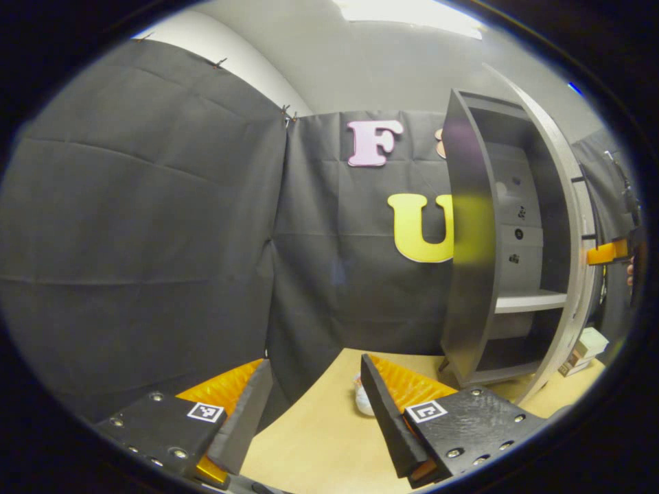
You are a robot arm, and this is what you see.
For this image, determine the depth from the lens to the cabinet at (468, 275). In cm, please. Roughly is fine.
50 cm.
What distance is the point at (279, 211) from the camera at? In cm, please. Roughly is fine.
102 cm.
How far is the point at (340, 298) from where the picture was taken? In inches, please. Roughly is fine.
36 in.
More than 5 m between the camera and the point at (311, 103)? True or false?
False.
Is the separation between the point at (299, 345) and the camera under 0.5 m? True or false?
False.
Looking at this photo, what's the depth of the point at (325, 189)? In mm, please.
1007 mm.
